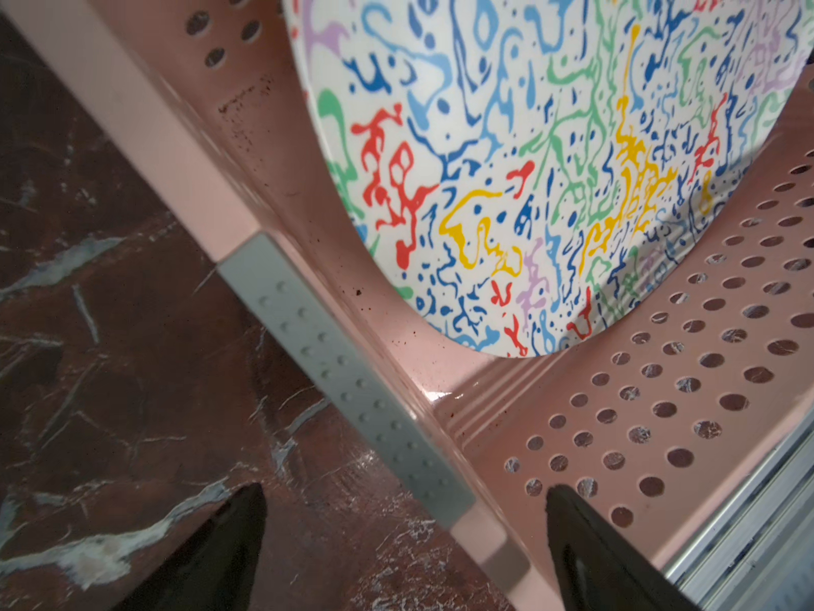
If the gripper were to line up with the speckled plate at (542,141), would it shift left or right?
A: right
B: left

A

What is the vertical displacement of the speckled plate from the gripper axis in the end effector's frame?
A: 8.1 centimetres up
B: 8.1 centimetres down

A

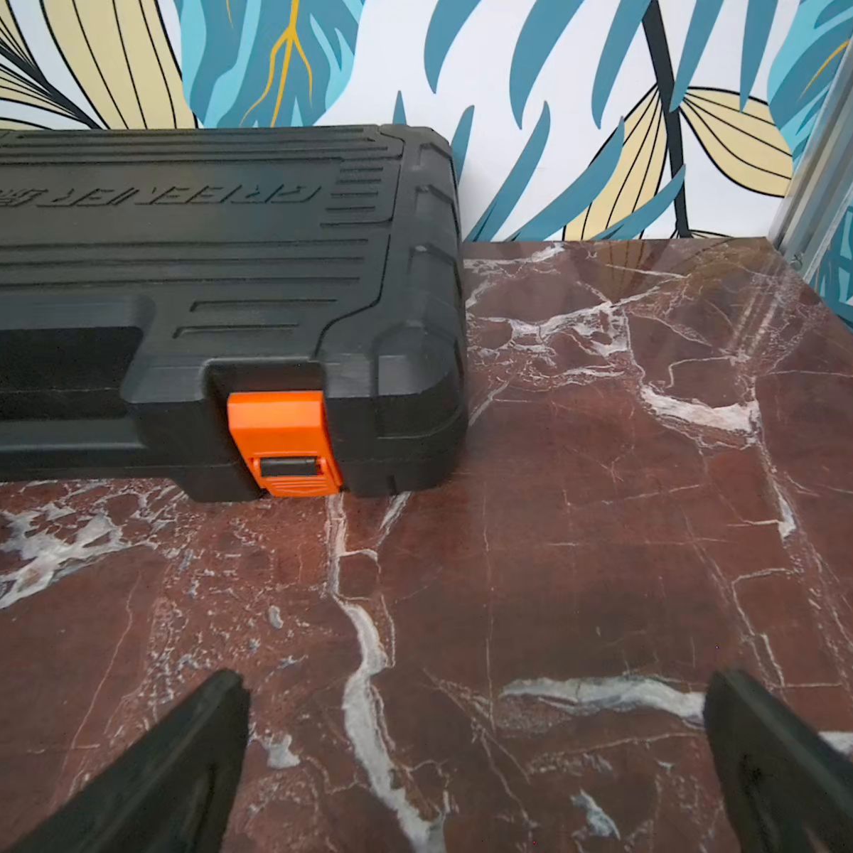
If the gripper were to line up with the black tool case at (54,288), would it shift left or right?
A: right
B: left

B

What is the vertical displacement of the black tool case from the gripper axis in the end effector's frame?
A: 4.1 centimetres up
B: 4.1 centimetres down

A

